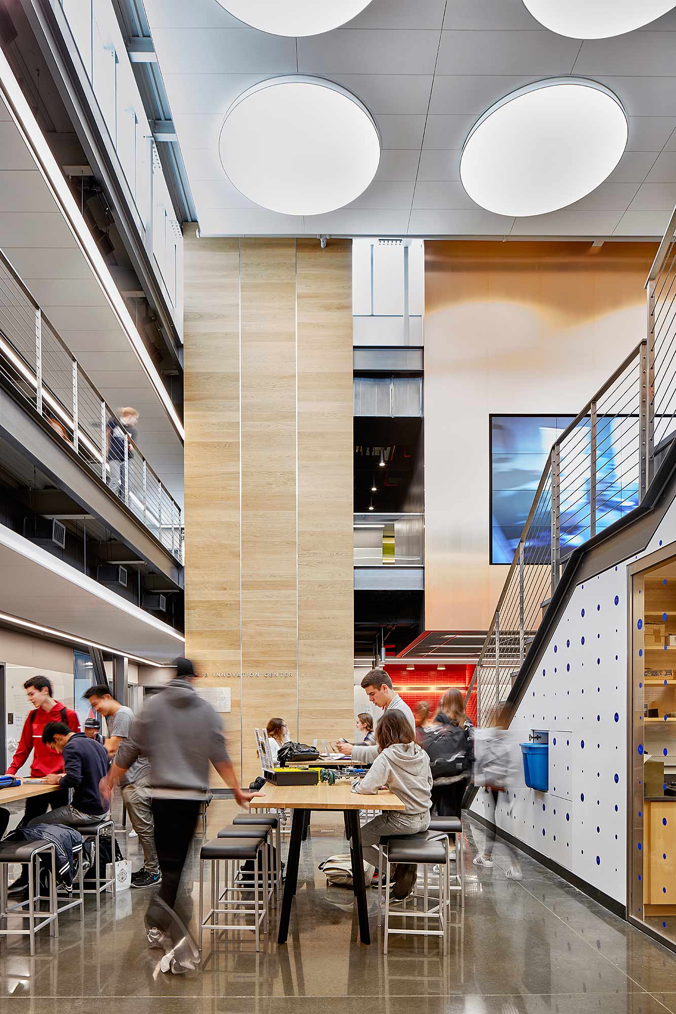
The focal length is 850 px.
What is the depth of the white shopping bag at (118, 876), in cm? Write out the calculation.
Edges: (114, 857), (114, 895)
Actual size ≈ 27.6 cm
Size in pixels = 895 − 857 = 38 px
Depth = focal length × actual size ÷ size in pixels = 850 × 27.6 ÷ 38 = 617.4 cm
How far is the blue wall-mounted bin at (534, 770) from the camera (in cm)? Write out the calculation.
Edges: (534, 742), (534, 790)
Actual size ≈ 38.8 cm
Size in pixels = 790 − 742 = 48 px
Depth = focal length × actual size ÷ size in pixels = 850 × 38.8 ÷ 48 = 687.1 cm
